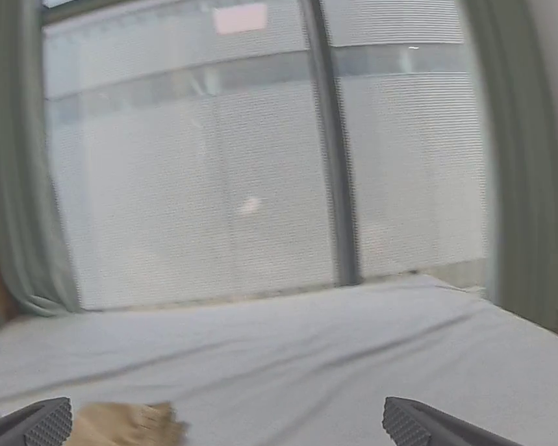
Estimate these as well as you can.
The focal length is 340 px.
**I'd like the distance from the camera to the point at column 93, row 104. Give it in feet. Round it.**
5 ft.

**I'd like the distance from the camera to the point at column 507, row 14. Give it in feet. Round it.**
5 ft.

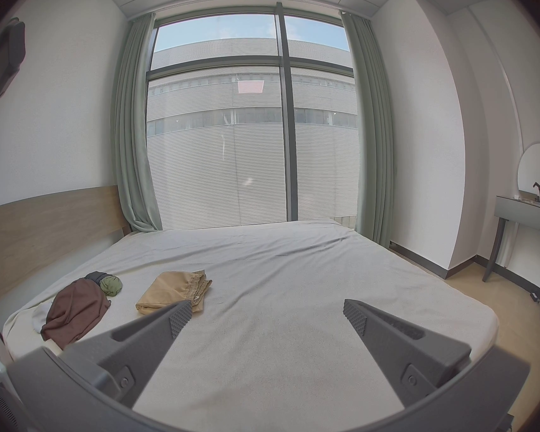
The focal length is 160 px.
**I'd like the distance from the camera to the point at column 160, row 213. Give it in feet. Round it.**
5 ft.

**I'd like the distance from the camera to the point at column 147, row 165. Give it in feet. Round it.**
4 ft.

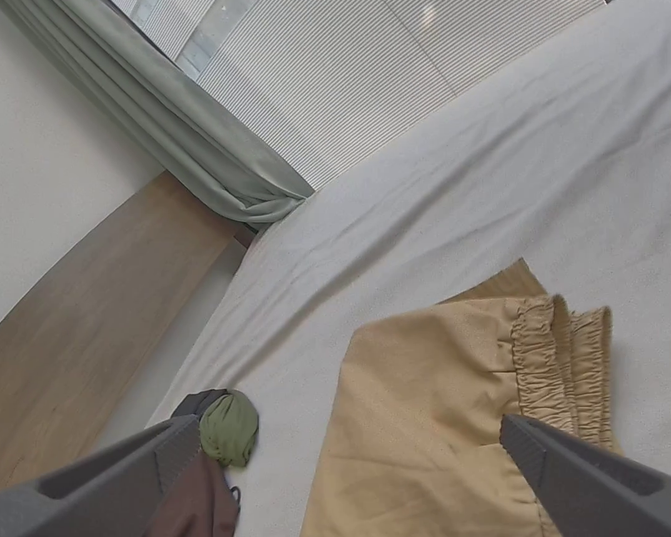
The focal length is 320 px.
**I'd like the distance from the camera to the point at column 302, row 42. Give it in feet. Round it.**
3 ft.

**I'd like the distance from the camera to the point at column 450, row 30. Give it in feet. Round it.**
3 ft.

